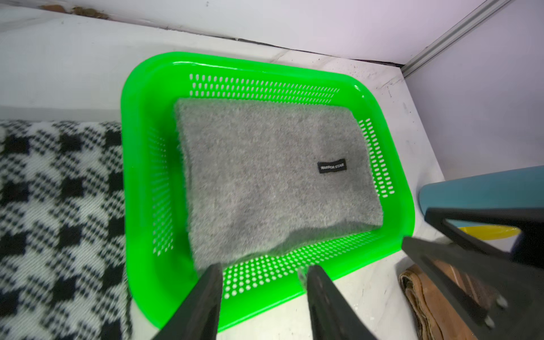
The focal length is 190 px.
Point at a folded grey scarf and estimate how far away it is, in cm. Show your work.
Location: (271, 182)
Edge pixels: (257, 100), (291, 252)
Apparent span = √((291 − 257)² + (252 − 100)²) = 156 px
True span ≈ 19.9 cm
Depth = focal length × true span / apparent span = 190 × 19.9 / 156 = 24.2 cm
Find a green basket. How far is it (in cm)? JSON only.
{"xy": [147, 123], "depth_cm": 20.0}
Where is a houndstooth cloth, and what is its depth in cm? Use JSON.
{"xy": [59, 206], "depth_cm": 18.1}
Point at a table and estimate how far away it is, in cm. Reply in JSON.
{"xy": [59, 59], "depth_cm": 25.2}
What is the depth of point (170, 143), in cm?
25.7
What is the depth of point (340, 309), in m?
0.064
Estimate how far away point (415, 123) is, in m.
0.542
